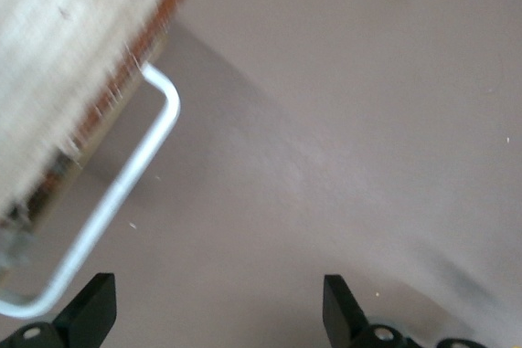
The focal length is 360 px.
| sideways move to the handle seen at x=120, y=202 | 11.0 cm left |
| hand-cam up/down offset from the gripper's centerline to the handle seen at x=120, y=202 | 0.3 cm up |
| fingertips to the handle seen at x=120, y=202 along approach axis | 18.7 cm |
